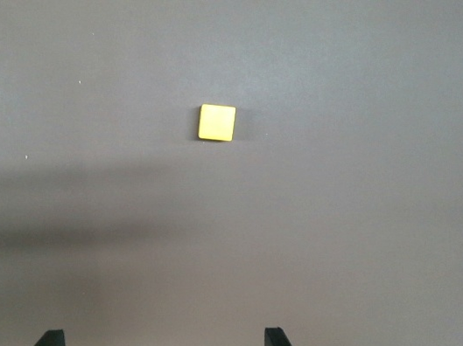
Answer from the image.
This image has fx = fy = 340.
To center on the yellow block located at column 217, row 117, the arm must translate right.
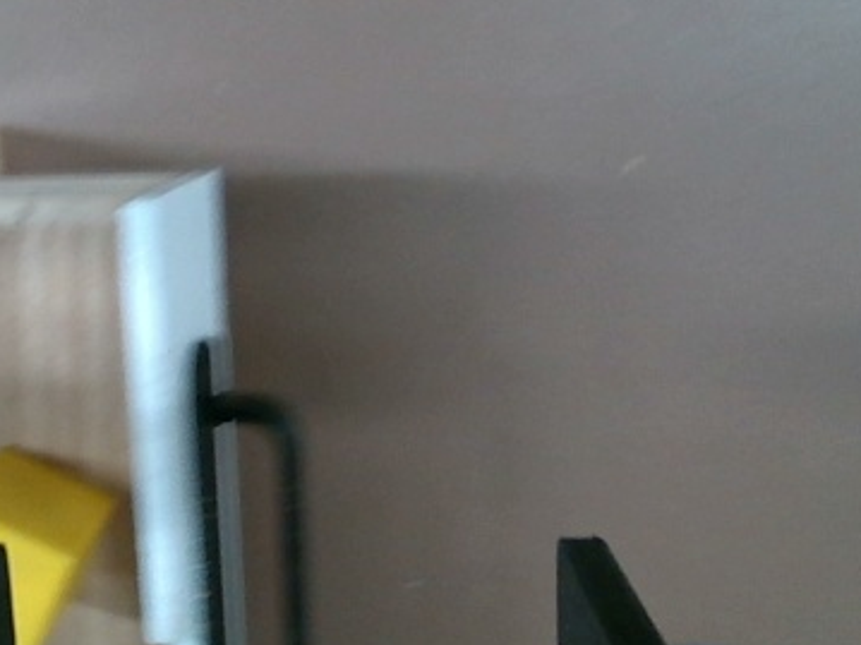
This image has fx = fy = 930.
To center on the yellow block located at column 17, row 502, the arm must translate left.
